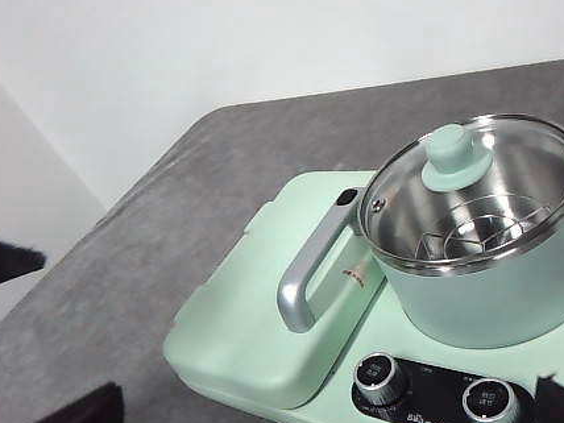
> With the photo rotated by one half turn, is the lid to the left or right of the knob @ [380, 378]?
left
> If the gripper shifted slightly left, as seen from its camera, would its distance to the lid become smaller or larger?
larger
> Suppose a camera move to centre the pot @ [482, 232] is too large. Which side of centre will the pot @ [482, 232] end up on, left or right?
left
> Which way must the camera pan, right or left, for the pot @ [482, 232] to arrive at the middle of the frame?
right
